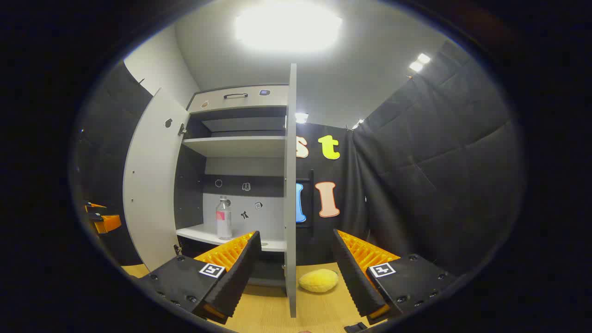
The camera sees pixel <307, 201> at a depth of 0.968 meters.
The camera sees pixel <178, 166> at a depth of 0.450 meters.
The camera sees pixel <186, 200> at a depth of 0.498 meters.
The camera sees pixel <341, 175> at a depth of 1.135 meters.
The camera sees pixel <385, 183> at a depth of 0.865 meters.
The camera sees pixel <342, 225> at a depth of 1.007 meters.
